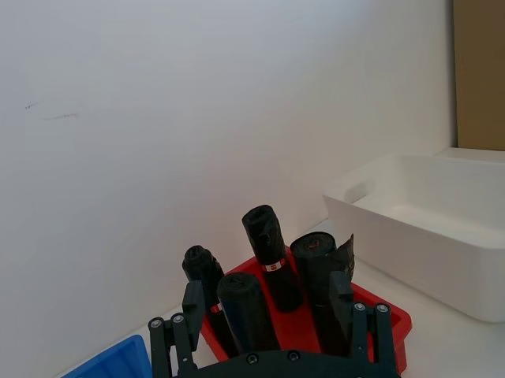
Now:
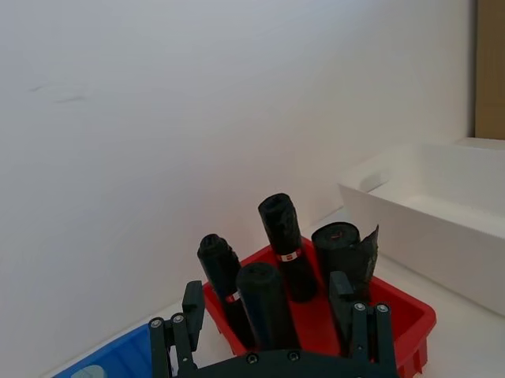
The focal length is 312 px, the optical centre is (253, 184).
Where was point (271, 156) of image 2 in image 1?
[256, 168]
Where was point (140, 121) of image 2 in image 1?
[128, 137]
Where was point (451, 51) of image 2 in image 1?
[430, 66]
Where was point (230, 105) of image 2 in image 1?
[216, 120]
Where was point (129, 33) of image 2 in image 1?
[117, 53]
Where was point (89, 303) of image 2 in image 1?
[77, 316]
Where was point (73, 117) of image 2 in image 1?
[62, 134]
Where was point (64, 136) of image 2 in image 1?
[53, 152]
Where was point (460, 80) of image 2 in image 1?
[439, 94]
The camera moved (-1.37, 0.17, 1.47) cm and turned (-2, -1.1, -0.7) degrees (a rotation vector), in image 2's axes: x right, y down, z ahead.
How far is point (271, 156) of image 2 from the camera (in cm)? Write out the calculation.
In image 1: (256, 168)
Lens distortion: small
Corrected for the turn = (256, 168) rotated by (2, 1.1, 0.7) degrees = (262, 157)
Parallax in x = 262 − 271 = -9 px, too small to triangulate
Estimated depth ≈ 55.4 cm
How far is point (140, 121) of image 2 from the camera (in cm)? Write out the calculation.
In image 1: (128, 137)
Lens distortion: small
Corrected for the turn = (128, 137) rotated by (2, 1.1, 0.7) degrees = (135, 125)
Parallax in x = 135 − 140 = -5 px, too small to triangulate
Estimated depth ≈ 44.3 cm
